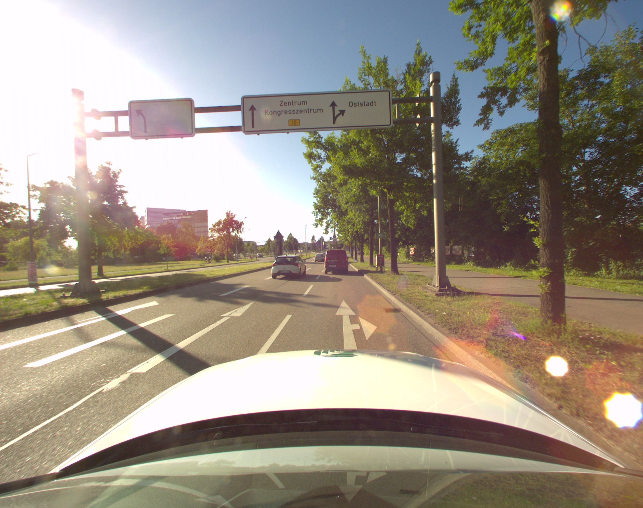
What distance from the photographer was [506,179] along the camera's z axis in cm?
1209

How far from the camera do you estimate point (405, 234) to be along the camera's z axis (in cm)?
3219

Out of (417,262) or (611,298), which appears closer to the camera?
(611,298)

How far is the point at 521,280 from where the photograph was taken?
32.1ft

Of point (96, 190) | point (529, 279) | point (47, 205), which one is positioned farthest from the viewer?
point (96, 190)

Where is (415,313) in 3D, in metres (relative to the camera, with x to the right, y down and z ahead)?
(2.14, 1.34, 5.81)

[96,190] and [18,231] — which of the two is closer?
[18,231]

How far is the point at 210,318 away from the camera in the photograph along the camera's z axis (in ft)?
20.9

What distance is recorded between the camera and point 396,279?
471 inches

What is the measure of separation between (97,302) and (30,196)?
23806 millimetres

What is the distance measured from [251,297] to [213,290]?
2962 mm

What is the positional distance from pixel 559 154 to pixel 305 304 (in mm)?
6478

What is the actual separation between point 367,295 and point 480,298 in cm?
348

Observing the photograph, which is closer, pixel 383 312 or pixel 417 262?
pixel 383 312

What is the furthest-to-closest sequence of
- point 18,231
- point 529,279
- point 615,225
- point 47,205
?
1. point 47,205
2. point 18,231
3. point 615,225
4. point 529,279

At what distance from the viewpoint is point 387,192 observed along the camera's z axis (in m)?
14.7

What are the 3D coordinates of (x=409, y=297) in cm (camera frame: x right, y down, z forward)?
(258, 126, 745)

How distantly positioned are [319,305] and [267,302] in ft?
5.81

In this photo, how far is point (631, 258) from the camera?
1064 cm

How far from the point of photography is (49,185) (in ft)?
77.0

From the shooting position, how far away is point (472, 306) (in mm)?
6027

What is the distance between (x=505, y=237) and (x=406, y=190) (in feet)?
26.3

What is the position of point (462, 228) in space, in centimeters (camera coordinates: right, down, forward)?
(990, -174, 1773)
